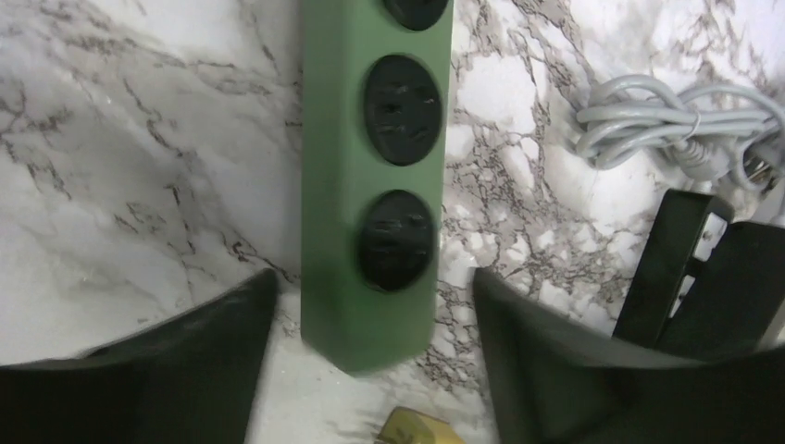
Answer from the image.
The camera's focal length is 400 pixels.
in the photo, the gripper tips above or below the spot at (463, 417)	above
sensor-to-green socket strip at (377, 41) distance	128 mm
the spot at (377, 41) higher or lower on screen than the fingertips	higher
